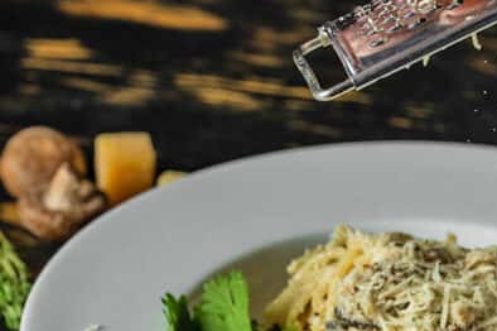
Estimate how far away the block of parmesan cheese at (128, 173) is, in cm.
103.0
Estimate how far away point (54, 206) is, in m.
1.010
